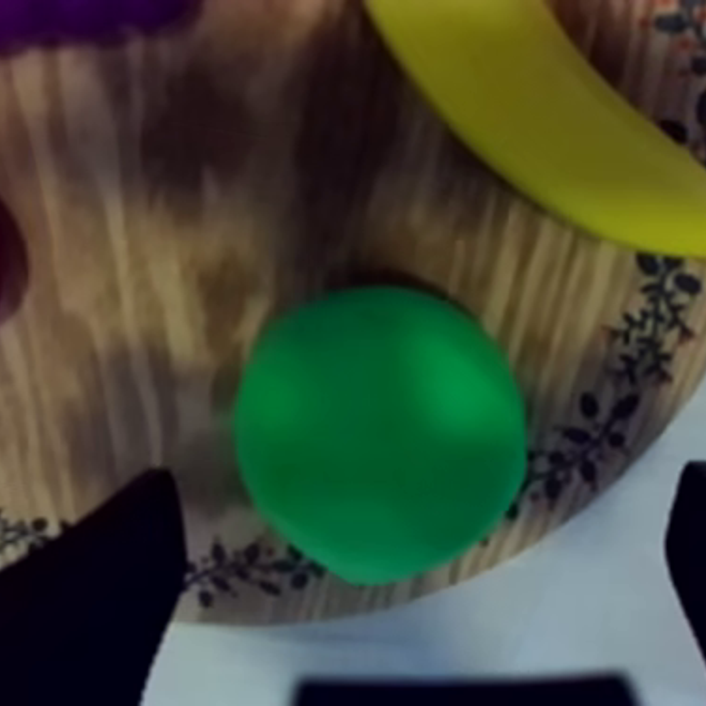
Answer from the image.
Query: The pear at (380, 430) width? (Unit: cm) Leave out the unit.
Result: 6.7
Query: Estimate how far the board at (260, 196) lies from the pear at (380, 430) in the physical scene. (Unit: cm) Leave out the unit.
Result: 7.5
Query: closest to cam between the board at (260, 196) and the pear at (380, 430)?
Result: pear
